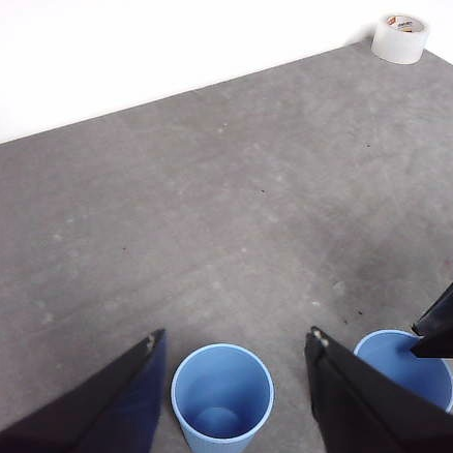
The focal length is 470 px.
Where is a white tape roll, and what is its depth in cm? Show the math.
Position in the image: (400, 38)
Edge pixels: (374, 31), (424, 46)
Span in pixels = √((424 - 374)² + (46 - 31)²) = 52 px
Real span ≈ 10.8 cm
Depth = focal length · real span / span in pixels = 470 · 10.8 / 52 = 97.6 cm
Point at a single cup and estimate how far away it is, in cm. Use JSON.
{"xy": [221, 404], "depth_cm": 48.0}
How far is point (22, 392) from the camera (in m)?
0.477
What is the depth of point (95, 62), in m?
0.735
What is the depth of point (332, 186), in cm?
72.8
